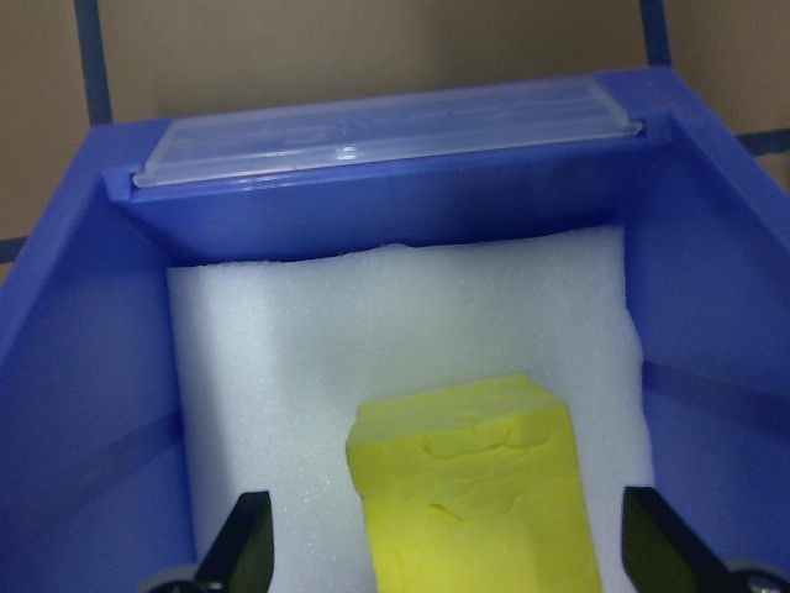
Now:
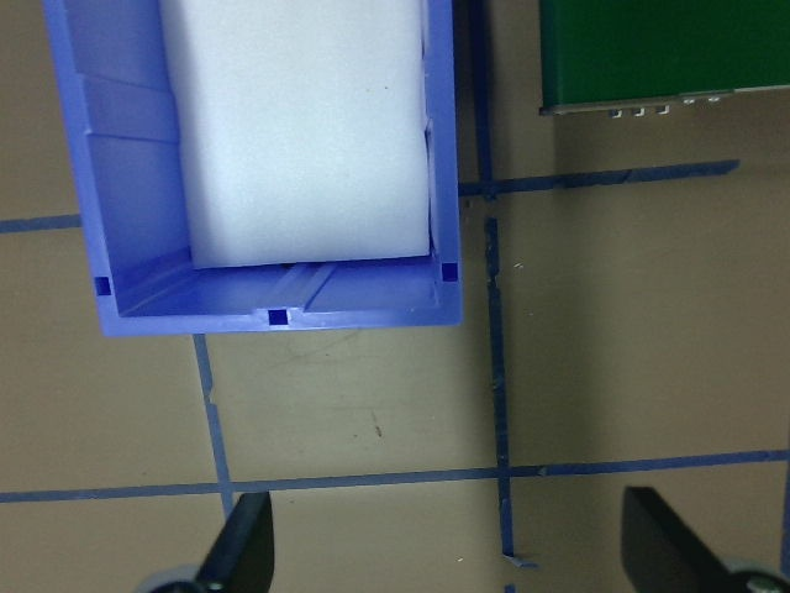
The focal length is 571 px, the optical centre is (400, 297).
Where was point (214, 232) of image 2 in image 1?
out of view
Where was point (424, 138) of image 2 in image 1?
out of view
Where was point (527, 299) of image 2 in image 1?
out of view
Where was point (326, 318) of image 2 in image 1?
out of view
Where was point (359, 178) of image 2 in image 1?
out of view
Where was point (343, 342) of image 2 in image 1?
out of view
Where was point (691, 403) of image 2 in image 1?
out of view
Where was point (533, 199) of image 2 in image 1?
out of view
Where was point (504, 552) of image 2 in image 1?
out of view
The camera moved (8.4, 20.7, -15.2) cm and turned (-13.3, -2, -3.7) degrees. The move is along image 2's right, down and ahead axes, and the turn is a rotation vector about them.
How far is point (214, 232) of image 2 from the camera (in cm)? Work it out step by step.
Match in image 1: out of view, so can't triangulate
Depth by eye ≈ 41.0 cm
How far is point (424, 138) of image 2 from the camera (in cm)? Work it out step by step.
Match in image 1: out of view, so can't triangulate
Depth by eye ≈ 39.2 cm
